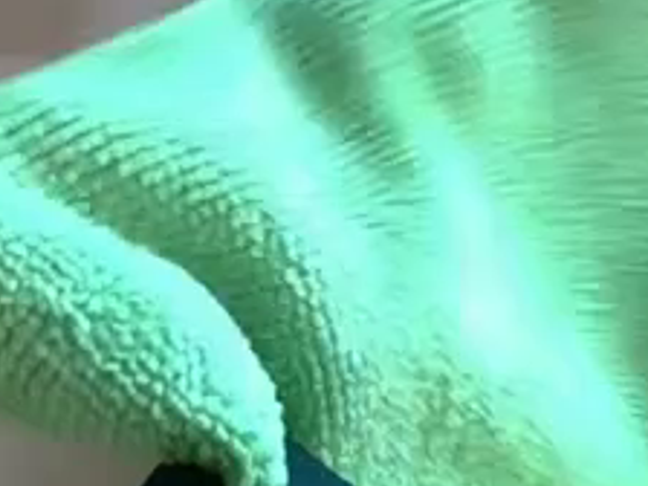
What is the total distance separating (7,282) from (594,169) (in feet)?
0.338

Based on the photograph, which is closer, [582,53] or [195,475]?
[195,475]

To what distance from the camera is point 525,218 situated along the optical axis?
6.08 inches

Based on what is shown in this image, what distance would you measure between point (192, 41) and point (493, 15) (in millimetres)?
50

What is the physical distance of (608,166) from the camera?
16.2cm

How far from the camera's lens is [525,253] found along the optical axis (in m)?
0.152

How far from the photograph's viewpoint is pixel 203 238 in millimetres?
109

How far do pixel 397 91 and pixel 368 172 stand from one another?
1.5 cm

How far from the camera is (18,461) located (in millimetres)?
157

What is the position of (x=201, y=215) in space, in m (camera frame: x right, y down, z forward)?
(-0.014, -0.003, 0.108)

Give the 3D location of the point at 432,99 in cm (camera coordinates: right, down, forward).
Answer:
(1.5, -2.1, 14.8)

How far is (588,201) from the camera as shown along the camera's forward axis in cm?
16.0

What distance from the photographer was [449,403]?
0.433 ft

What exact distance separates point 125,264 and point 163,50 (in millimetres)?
45

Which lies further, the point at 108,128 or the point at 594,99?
the point at 594,99

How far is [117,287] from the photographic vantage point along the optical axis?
0.093 m

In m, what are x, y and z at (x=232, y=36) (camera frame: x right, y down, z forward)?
(-0.014, -0.029, 0.137)

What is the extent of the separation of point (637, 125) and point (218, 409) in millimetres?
102

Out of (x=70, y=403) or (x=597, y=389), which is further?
(x=597, y=389)

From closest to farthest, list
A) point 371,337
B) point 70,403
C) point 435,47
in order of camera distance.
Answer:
point 70,403 → point 371,337 → point 435,47

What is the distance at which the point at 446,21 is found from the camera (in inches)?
5.95

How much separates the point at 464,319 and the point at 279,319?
0.038 metres

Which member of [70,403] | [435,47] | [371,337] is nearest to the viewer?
[70,403]
